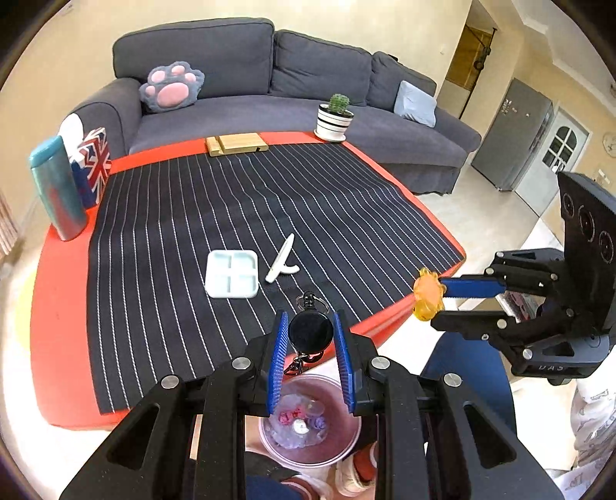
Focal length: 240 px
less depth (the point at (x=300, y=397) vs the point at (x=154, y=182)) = point at (x=154, y=182)
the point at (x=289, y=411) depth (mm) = 536
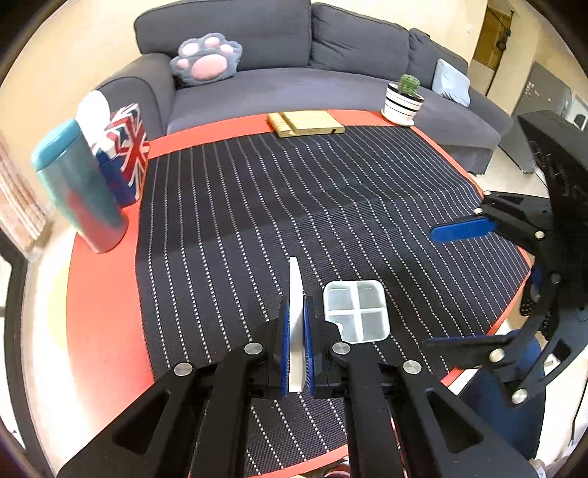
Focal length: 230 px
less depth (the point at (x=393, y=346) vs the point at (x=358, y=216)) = point at (x=393, y=346)
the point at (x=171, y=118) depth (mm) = 471
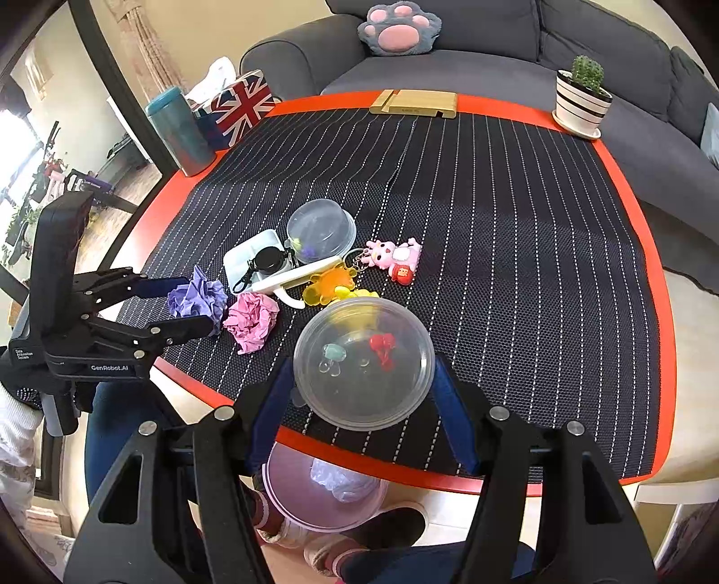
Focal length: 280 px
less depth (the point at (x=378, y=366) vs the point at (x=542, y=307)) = point at (x=378, y=366)
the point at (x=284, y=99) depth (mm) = 545
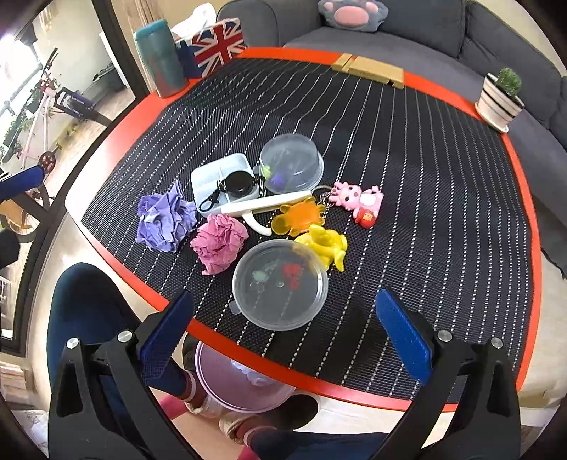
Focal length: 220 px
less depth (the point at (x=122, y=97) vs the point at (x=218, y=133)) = point at (x=218, y=133)
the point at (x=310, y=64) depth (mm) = 317
